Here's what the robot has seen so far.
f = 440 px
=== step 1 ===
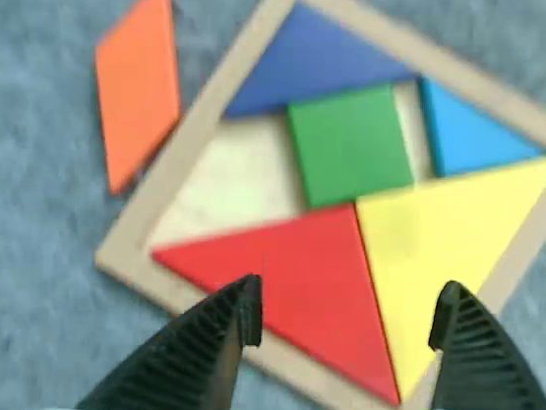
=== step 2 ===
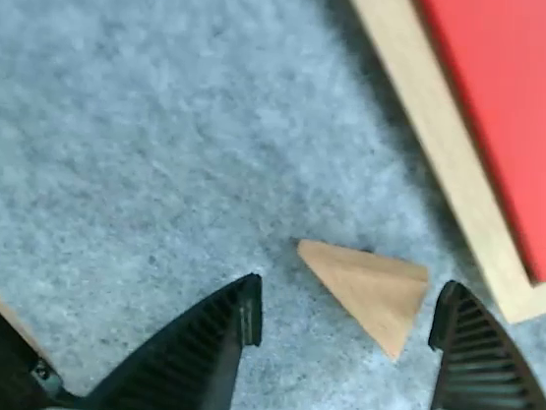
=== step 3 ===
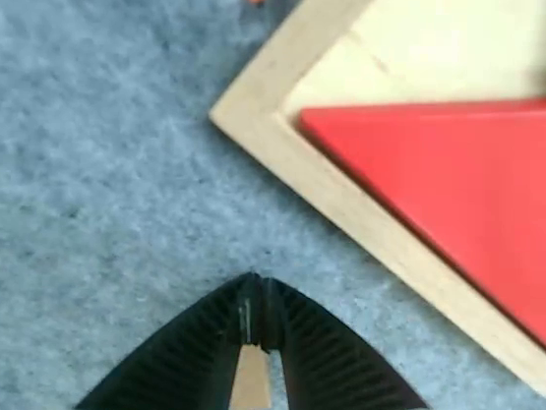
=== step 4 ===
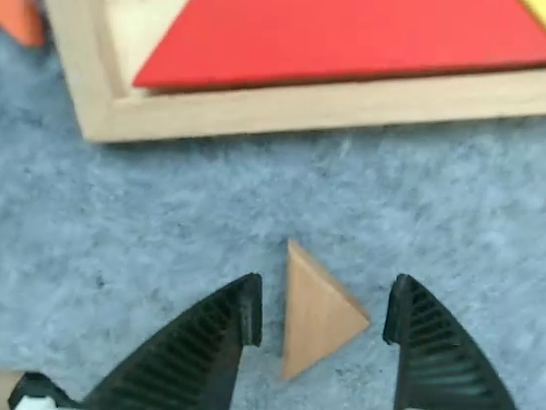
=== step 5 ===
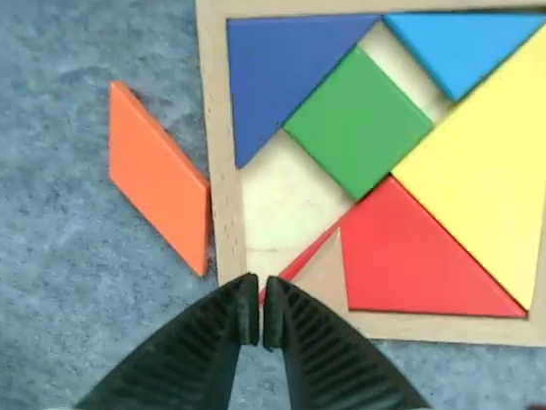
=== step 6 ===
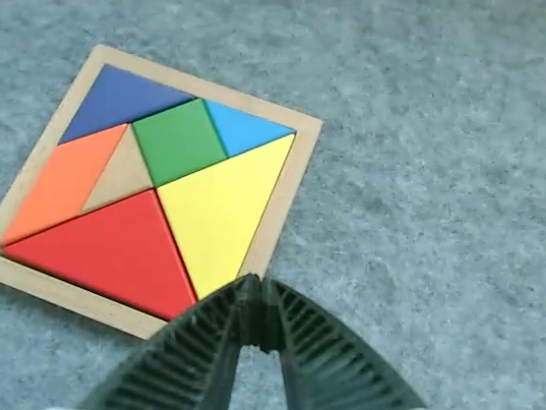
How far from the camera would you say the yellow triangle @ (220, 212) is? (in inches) Its depth is about 7.8 inches.
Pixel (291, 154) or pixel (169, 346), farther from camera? My answer is pixel (291, 154).
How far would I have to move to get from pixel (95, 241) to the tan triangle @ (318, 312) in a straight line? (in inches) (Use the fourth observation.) 2.6 inches or so.
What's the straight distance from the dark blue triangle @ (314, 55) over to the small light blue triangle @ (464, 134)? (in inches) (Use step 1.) Roughly 2.2 inches in a straight line.
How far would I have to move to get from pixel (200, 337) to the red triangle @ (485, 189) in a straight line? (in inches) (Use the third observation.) Best guess: 2.7 inches.
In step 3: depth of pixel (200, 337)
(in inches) It's 3.8 inches away.
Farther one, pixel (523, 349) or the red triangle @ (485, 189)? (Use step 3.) The more distant is pixel (523, 349).
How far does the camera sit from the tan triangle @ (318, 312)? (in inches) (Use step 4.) Its depth is about 5.1 inches.
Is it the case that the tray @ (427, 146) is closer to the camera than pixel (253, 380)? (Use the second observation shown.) yes
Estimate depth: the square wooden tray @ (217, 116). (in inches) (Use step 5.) Estimated at 5.9 inches.
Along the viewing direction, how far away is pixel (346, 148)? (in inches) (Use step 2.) About 4.3 inches from the camera.
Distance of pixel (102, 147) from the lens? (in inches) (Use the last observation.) The camera is 8.2 inches from pixel (102, 147).
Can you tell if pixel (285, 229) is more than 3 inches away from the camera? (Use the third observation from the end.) yes
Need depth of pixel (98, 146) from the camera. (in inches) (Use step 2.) About 4.5 inches.
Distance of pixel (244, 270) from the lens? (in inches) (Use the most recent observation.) I'd say 7.5 inches.
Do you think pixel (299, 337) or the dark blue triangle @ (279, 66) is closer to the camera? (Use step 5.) Pixel (299, 337), it seems.
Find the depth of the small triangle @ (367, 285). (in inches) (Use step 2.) 4.7 inches or so.
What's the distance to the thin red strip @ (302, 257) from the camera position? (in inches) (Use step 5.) The camera is 6.3 inches from the thin red strip @ (302, 257).
